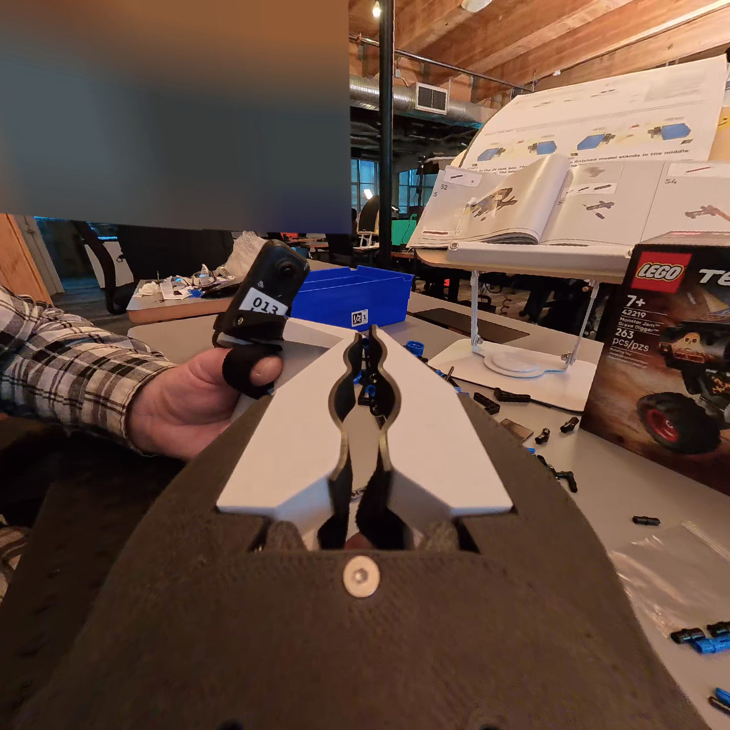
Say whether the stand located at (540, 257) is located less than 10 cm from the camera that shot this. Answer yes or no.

No.

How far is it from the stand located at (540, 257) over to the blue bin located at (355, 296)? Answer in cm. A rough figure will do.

Roughly 32 cm.

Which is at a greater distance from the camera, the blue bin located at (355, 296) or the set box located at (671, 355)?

The blue bin.

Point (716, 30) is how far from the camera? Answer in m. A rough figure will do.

Roughly 3.80 m.

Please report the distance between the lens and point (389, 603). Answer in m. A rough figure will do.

Roughly 0.05 m.

